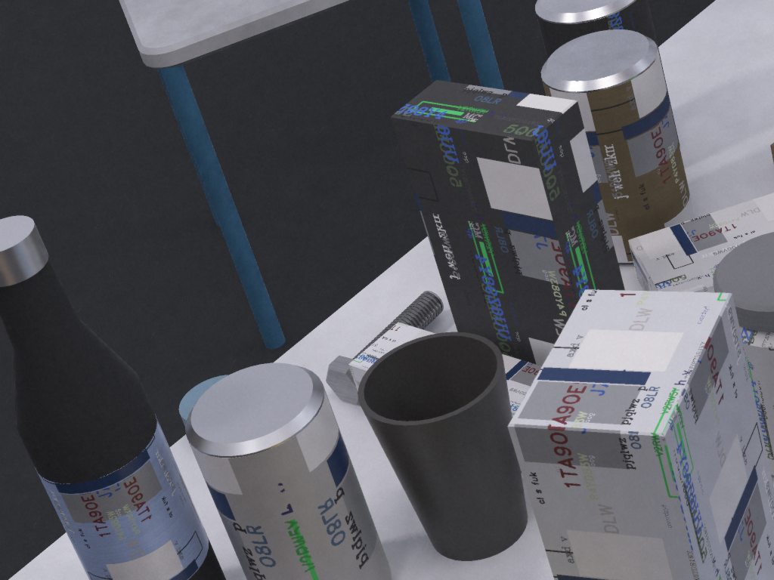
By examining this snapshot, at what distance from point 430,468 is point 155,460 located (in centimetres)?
12.7

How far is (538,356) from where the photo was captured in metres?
0.966

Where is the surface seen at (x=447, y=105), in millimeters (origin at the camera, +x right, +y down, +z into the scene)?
(30, -91, 924)

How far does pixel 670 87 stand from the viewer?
1240 millimetres

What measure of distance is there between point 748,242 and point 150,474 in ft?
0.977

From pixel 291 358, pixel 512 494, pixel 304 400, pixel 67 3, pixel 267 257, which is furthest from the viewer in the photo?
pixel 67 3

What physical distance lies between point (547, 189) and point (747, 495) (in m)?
0.192

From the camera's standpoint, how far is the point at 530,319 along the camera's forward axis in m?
0.952

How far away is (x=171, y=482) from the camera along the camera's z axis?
87.0cm

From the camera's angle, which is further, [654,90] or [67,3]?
[67,3]

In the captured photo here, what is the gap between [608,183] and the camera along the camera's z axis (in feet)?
3.426

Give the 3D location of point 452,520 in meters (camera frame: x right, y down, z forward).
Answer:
(0.031, 0.109, 0.885)

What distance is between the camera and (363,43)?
324.4 cm

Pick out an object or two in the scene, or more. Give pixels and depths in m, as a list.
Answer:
- box [508, 210]: 0.913 m

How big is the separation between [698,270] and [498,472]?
0.196m

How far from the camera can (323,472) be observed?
0.840 m

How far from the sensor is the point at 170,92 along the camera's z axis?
2307mm

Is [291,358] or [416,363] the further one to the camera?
[291,358]
